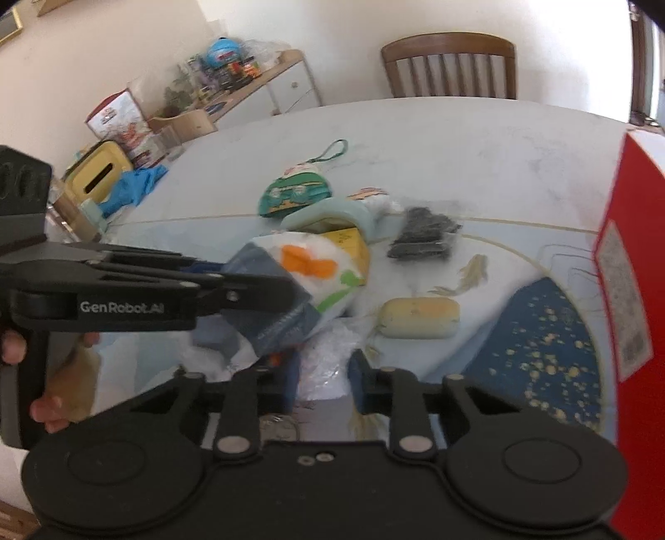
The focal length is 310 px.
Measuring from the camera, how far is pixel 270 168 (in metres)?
0.405

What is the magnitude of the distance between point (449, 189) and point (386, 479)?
27.6cm

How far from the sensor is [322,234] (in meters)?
0.234

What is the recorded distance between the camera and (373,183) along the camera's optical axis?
30.8 centimetres

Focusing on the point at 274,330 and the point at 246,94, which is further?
the point at 246,94

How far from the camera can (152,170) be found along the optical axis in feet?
1.827

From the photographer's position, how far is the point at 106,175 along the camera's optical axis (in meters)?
0.569

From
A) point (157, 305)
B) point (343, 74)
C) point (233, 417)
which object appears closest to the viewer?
point (233, 417)

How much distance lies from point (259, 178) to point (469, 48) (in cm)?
86.8

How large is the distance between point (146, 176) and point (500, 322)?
665 millimetres

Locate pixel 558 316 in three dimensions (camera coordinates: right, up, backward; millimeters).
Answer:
(155, -22, -161)

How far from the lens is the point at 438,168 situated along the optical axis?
11.51 inches

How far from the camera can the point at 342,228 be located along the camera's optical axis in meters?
0.232

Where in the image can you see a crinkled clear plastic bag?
(328, 349)

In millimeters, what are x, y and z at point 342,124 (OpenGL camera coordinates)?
(26, 242, -428)

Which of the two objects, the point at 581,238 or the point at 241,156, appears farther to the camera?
the point at 241,156

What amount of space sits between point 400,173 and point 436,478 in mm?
305

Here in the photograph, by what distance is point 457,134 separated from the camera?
12.79 inches
